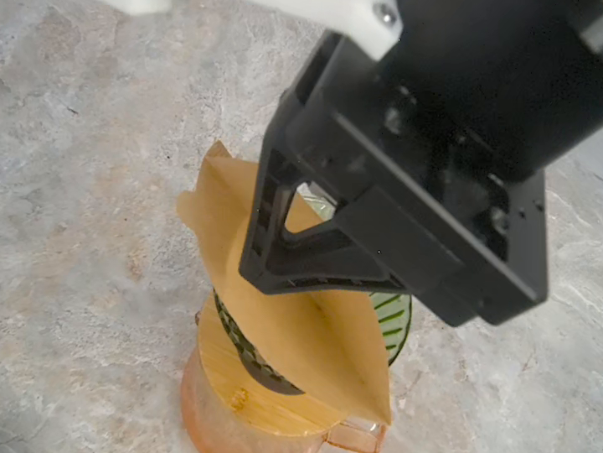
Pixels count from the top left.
From where the camera stands, is point (547, 400) or point (319, 14) closer? Reply in plain English.
Point (319, 14).
what's the real distance point (319, 14) to point (590, 335)
Reply in plain English.
About 0.462 metres, straight-line.
If I drew a straight line from point (206, 360) to point (15, 228), how long would it be? Reply in plain English.
Roughly 0.205 metres.
Check if point (206, 360) is closer to camera than point (15, 228).
yes
